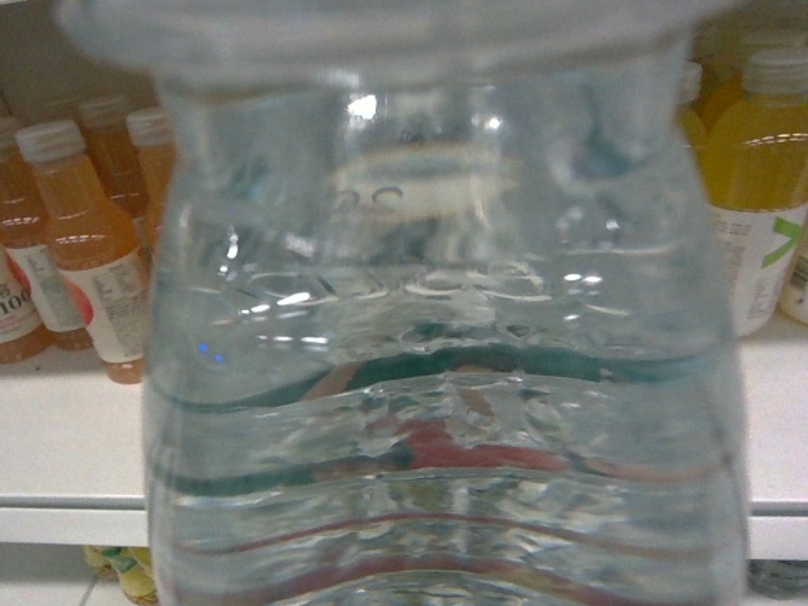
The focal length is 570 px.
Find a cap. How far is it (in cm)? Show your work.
Location: (50, 141)
Opposite edges: (19, 149), (80, 133)
Size in the image = sqrt((80 - 19)**2 + (149 - 133)**2) = 63 px
Physical size ~ 4.0 cm
Depth = focal length * physical size / size in the image = 570 * 4.0 / 63 = 36.2 cm
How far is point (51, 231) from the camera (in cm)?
40.0
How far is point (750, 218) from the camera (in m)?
0.354
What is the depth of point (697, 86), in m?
0.329
